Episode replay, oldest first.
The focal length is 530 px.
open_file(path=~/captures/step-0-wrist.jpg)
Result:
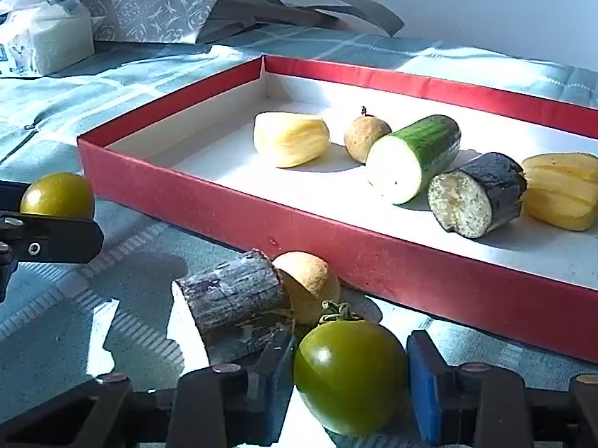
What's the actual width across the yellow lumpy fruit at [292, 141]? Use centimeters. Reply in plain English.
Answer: The real width of the yellow lumpy fruit at [292, 141] is roughly 3.1cm.
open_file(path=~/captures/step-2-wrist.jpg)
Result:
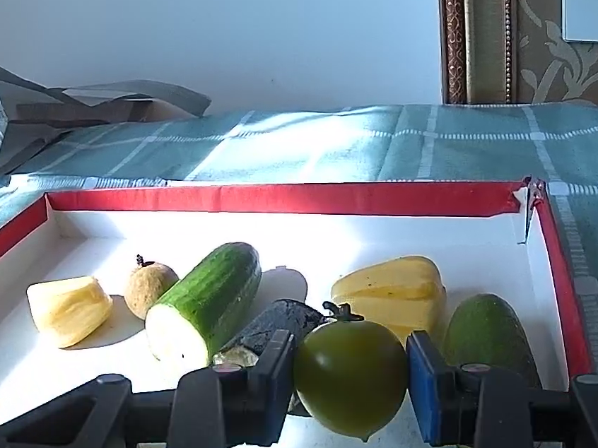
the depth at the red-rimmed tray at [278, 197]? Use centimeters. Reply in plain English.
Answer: Along the camera's viewing axis, the red-rimmed tray at [278, 197] is 29.8cm out.
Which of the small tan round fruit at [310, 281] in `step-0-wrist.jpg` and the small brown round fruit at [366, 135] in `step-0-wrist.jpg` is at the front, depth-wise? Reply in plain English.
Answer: Measured from the camera, the closer of the small tan round fruit at [310, 281] in `step-0-wrist.jpg` and the small brown round fruit at [366, 135] in `step-0-wrist.jpg` is the small tan round fruit.
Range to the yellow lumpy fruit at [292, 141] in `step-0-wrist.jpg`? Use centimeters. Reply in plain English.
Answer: The yellow lumpy fruit at [292, 141] in `step-0-wrist.jpg` has a depth from the camera of 29.1cm.
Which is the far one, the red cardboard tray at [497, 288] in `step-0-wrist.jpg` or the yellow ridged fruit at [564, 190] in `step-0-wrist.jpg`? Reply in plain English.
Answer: As for the red cardboard tray at [497, 288] in `step-0-wrist.jpg` and the yellow ridged fruit at [564, 190] in `step-0-wrist.jpg`, the farther away is the yellow ridged fruit.
